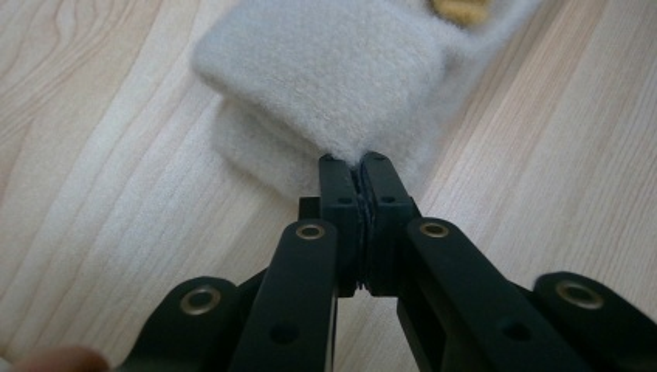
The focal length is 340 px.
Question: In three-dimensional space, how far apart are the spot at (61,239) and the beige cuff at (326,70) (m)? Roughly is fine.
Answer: 0.11m.

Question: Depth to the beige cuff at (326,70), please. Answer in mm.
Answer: 116mm.

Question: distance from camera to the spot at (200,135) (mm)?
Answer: 133mm.

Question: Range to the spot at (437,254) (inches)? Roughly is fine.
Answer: 3in.

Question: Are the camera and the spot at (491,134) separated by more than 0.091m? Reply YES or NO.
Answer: YES.

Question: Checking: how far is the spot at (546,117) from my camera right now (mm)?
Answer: 150mm.

